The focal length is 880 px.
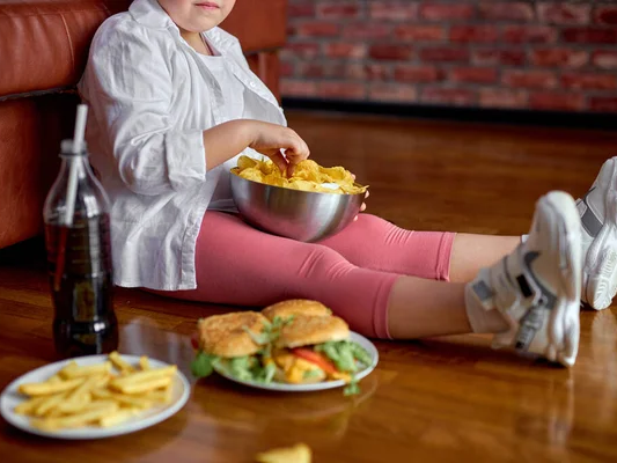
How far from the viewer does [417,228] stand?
2.07m

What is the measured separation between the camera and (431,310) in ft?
4.16

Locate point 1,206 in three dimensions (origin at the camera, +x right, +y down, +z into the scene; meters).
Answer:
(-0.55, -0.04, 1.56)

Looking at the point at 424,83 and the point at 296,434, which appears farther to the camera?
the point at 424,83

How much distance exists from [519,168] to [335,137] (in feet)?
2.59

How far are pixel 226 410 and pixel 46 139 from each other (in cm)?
73

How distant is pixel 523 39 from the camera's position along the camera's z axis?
138 inches

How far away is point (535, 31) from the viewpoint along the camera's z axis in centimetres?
348

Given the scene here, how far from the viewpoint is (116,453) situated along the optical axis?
3.35 feet

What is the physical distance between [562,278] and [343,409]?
0.33 metres

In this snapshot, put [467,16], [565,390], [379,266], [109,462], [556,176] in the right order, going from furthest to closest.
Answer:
1. [467,16]
2. [556,176]
3. [379,266]
4. [565,390]
5. [109,462]

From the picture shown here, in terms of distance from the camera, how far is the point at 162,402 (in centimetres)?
107

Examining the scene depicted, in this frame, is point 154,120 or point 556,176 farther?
point 556,176

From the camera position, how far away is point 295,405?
44.9 inches

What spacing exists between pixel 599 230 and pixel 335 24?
99.3 inches

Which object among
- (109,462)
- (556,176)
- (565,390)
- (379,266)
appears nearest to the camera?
(109,462)

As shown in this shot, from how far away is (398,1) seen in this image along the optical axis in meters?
3.67

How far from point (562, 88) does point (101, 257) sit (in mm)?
2702

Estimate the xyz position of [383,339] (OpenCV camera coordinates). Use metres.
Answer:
(0.12, 0.17, 1.35)

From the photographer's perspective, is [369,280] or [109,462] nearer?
[109,462]

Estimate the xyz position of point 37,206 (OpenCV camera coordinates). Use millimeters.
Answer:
(-507, -47, 1636)

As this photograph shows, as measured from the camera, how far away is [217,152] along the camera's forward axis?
1.42 meters

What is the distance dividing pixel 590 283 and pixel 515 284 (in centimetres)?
36
